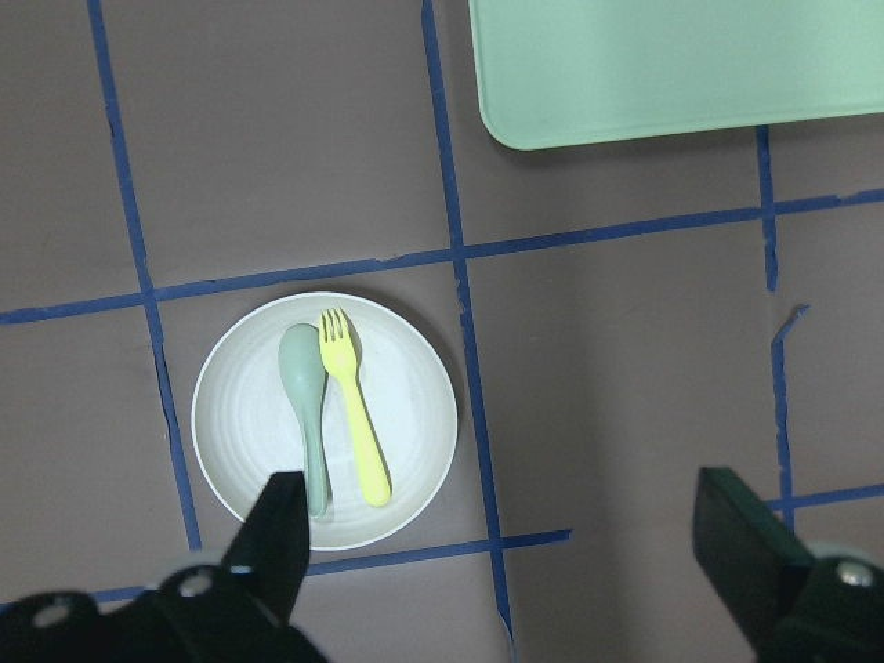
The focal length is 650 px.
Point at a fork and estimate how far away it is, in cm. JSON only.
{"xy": [336, 344], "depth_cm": 48.1}
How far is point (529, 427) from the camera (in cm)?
50.8
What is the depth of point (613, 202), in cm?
48.7
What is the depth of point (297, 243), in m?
0.489
